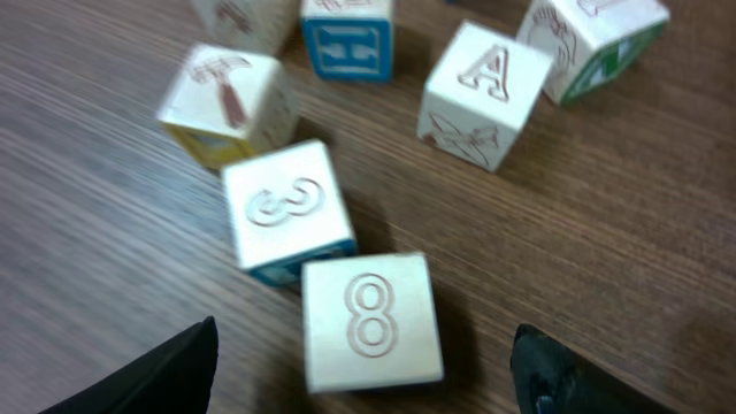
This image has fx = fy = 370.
**Question:** Tell the distance of the fingers tips to the blue-marked cube at <346, 24>. (in mm)
**Answer:** 102

**Question:** Shift needed to aim at the cream cube at <372, 337>, excluding any forward motion? (in mm)
**Answer:** 2 to the right, 6 up

